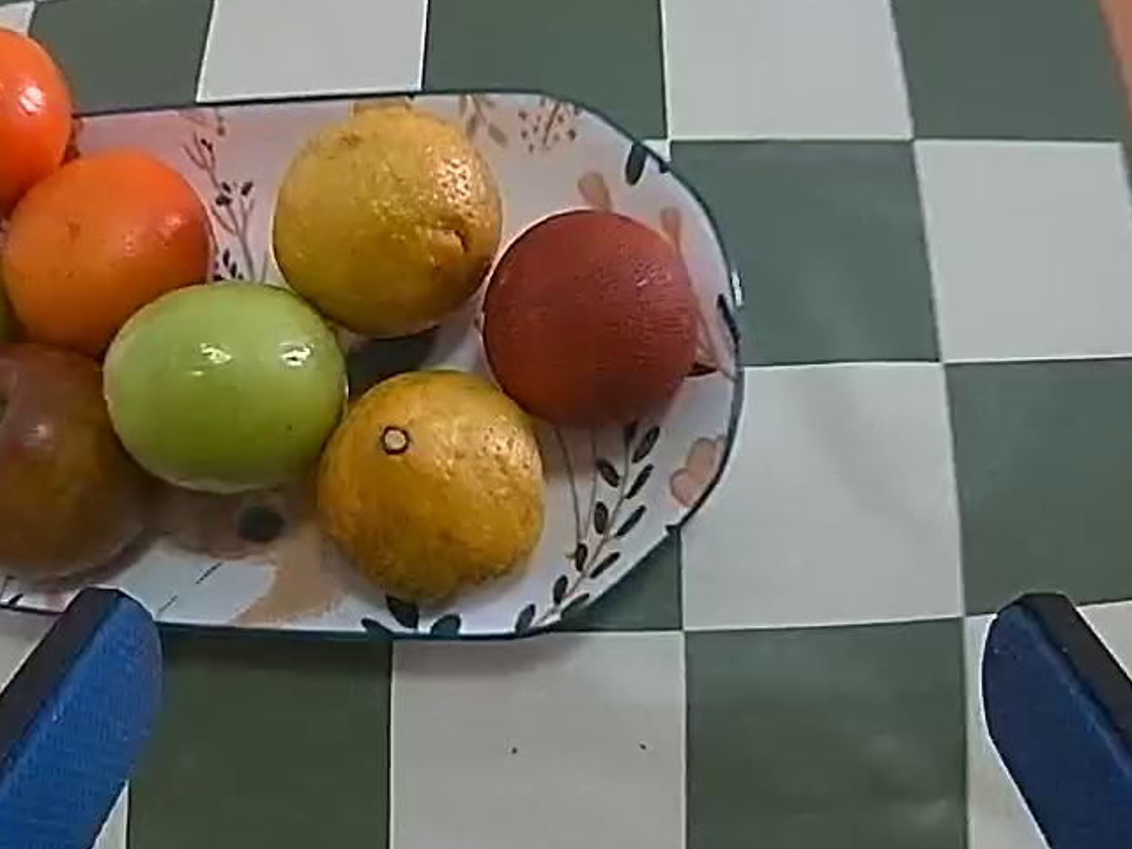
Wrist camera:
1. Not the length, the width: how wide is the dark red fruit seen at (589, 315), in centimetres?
5.3 cm
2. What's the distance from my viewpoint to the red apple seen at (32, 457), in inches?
9.7 in
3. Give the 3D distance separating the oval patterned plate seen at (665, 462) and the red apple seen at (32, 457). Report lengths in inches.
6.4 in
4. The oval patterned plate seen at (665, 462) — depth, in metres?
0.280 m
